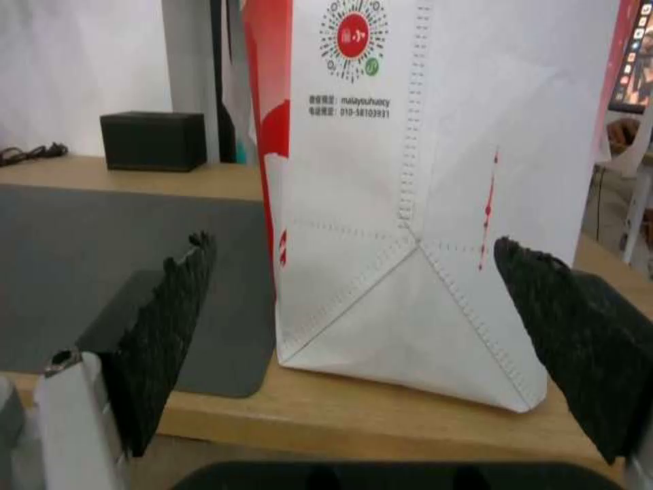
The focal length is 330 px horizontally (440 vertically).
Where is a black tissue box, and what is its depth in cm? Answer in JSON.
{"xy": [153, 139], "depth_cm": 76.3}
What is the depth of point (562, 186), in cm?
20.2
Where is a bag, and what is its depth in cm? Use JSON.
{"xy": [407, 204], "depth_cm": 22.0}
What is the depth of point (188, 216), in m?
0.566
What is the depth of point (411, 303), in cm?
23.4
